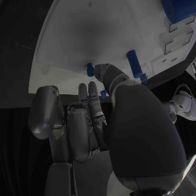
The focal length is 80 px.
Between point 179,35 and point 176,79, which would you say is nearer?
point 179,35

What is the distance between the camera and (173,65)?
0.243 metres

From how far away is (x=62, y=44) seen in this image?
0.084 meters

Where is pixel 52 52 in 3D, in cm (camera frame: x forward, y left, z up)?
(8.6, 5.5, 4.2)

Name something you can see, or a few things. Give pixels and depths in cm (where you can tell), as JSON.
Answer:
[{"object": "board", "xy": [92, 21], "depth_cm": 7.1}, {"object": "blue peg", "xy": [134, 64], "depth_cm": 11.8}, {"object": "larger blue cylinder", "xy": [185, 2]}]

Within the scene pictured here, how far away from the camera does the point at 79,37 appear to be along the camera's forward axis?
84 mm

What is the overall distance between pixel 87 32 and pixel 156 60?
0.196 metres

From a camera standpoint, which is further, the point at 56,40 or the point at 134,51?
the point at 134,51

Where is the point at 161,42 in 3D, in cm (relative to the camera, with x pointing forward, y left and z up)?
(12.0, -12.1, 9.1)

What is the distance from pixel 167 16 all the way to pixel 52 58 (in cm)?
15.1

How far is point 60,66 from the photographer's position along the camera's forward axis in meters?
0.115

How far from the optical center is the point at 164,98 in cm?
97.0

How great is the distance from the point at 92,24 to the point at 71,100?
0.817 ft

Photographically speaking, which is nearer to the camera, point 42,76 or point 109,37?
point 109,37

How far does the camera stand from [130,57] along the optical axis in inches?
4.83

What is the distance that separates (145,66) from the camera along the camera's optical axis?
201 mm

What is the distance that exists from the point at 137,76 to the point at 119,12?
0.262 ft

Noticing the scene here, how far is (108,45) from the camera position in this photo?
0.105 meters
